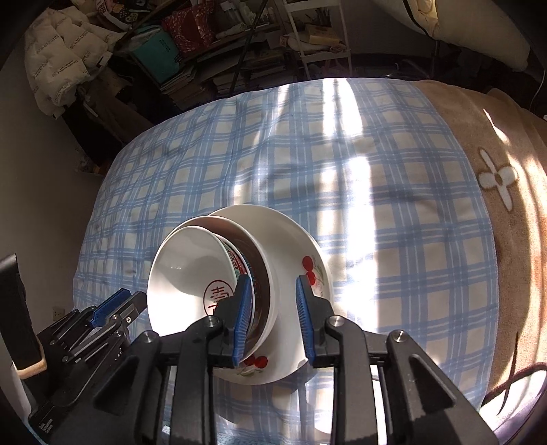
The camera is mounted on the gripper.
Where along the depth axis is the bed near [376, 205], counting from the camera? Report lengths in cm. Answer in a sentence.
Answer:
Along the camera's viewing axis, the bed near [376, 205] is 21 cm out.
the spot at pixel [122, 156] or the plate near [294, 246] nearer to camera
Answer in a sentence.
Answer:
Between the spot at pixel [122, 156] and the plate near [294, 246], the one that comes first in depth is the plate near [294, 246].
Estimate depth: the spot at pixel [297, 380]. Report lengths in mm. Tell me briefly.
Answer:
The depth of the spot at pixel [297, 380] is 175 mm.
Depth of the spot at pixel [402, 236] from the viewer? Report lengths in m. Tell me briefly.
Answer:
The spot at pixel [402, 236] sits 0.19 m from the camera.
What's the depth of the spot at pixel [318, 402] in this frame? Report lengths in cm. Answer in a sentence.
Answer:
In this image, the depth of the spot at pixel [318, 402] is roughly 16 cm.
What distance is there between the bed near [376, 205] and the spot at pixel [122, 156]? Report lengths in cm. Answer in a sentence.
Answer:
The estimated distance from the spot at pixel [122, 156] to the bed near [376, 205] is 66 cm.
